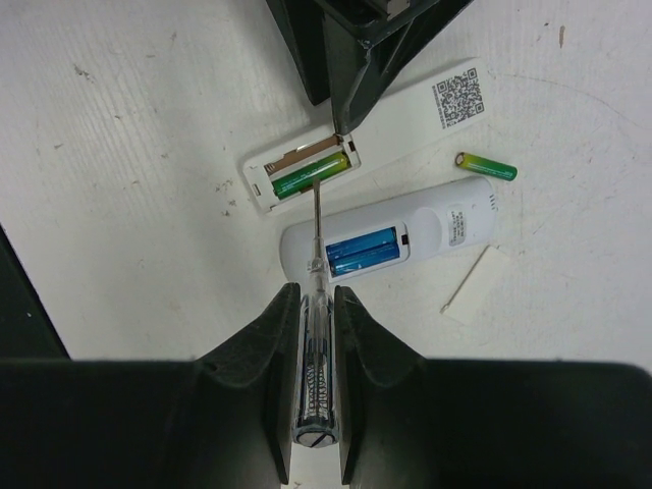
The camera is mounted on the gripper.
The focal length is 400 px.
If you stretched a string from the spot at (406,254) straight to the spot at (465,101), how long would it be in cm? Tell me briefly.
My estimate is 9.6 cm.
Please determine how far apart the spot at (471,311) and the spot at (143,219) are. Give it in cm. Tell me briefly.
About 23.6 cm.
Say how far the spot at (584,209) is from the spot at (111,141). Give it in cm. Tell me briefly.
Roughly 32.4 cm in a straight line.
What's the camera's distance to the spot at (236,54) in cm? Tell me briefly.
21.0 cm.
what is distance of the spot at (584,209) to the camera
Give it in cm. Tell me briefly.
Its depth is about 30.2 cm.
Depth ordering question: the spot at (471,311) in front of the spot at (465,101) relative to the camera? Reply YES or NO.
NO
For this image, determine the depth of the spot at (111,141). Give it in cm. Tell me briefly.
Estimated at 20.9 cm.
